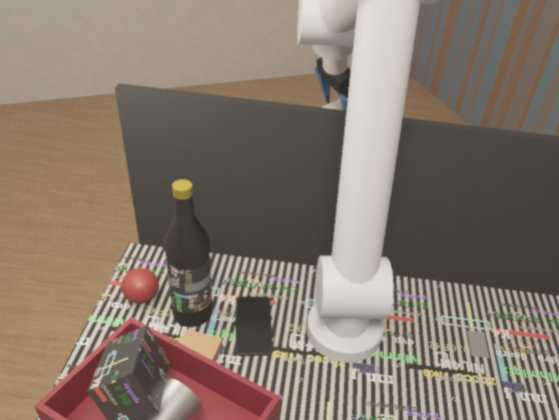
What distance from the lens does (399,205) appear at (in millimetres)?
1129

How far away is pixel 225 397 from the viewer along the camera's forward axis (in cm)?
89.8

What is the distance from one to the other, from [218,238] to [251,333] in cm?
31.2

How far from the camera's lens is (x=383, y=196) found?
0.830 metres

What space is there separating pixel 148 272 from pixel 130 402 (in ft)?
1.074

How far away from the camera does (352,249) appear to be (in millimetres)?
868

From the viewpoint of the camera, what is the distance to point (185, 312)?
0.993 metres

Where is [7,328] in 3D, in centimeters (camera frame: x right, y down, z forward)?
(-100.7, 43.9, 204.8)

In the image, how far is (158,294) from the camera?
1081mm

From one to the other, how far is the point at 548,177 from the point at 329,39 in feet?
1.675

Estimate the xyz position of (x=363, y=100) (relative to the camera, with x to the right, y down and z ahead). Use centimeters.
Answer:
(11.9, -15.5, 76.6)

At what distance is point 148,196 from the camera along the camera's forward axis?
47.47 inches

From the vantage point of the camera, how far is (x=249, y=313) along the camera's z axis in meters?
1.041

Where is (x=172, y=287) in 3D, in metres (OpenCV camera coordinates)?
(-0.189, 0.137, 0.966)

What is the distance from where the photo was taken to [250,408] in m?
0.874

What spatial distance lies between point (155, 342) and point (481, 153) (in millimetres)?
689

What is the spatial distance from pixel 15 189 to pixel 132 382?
7.428 ft
